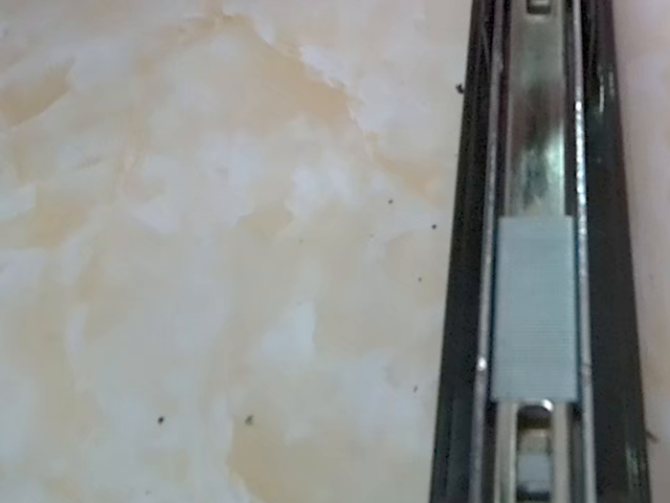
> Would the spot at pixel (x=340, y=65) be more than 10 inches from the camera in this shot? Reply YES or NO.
NO.
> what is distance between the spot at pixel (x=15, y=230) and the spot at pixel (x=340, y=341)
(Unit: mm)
My estimate is 83 millimetres.
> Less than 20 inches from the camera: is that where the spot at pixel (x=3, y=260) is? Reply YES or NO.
YES.
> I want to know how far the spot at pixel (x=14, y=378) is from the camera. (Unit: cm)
Its depth is about 16.8 centimetres.
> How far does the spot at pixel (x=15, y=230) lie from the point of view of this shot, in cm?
Approximately 18.4 centimetres.
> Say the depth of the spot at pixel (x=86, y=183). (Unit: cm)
Close to 18.3 centimetres.
